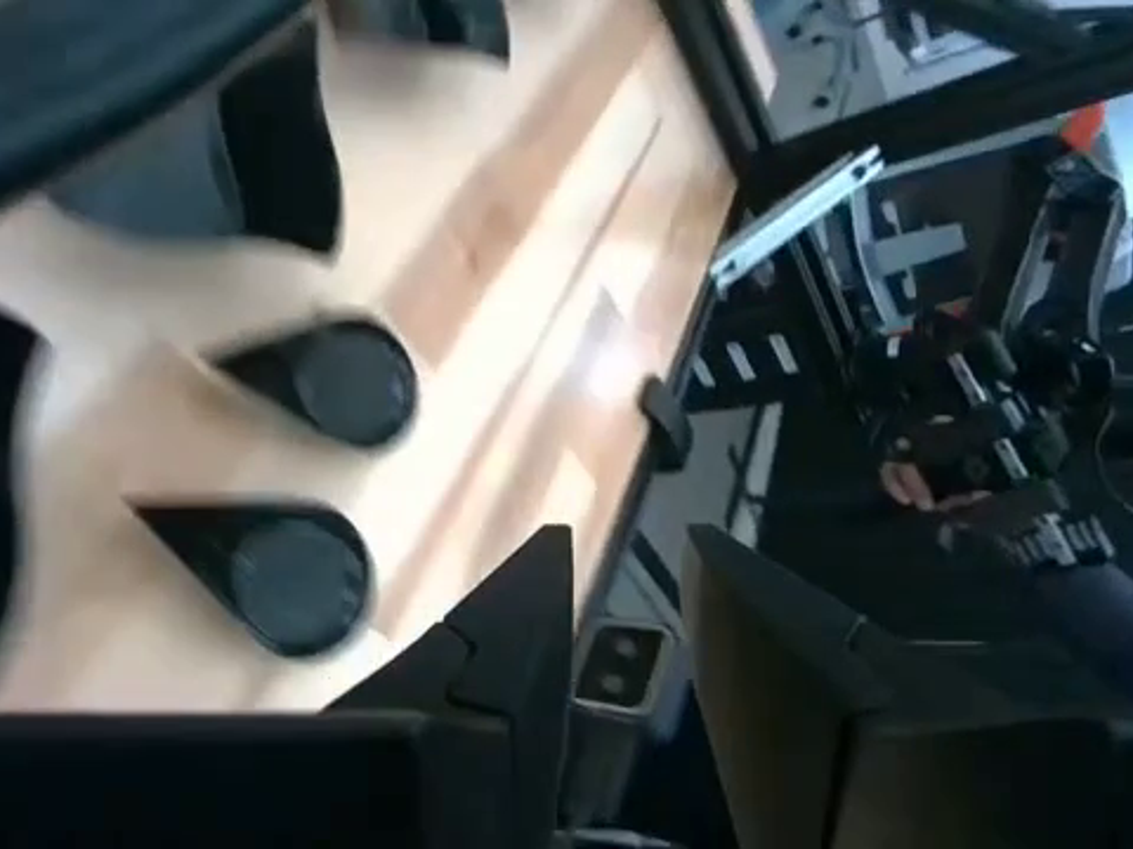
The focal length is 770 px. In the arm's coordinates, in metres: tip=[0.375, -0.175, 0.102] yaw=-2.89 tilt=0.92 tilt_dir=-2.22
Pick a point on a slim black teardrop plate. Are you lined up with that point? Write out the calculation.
Slim black teardrop plate: at (277, 555)
Where the gripper would land if lowered vertically: (207, 563)
Offset right in the image ≈ 0.023 m
Offset up in the image ≈ 0.002 m
Image right, in the arm's axes = (cos(yaw), sin(yaw)) = (cos(-2.89), sin(-2.89)) = (-0.969, -0.249)
Image up, in the arm's axes = (-sin(yaw), cos(yaw)) = (0.249, -0.969)
Move = offset right × image right + offset up × image up = 0.023 × (-0.969, -0.249) + 0.002 × (0.249, -0.969) = (-0.022, -0.008) m
Goal = tip + move = (0.375, -0.175) + (-0.022, -0.008) = (0.353, -0.183) m
Length of the move = √((-0.022)² + (-0.008)²) = 0.023 m
Lined up (within 0.02 m)? 0.023 ≥ 0.02, so no
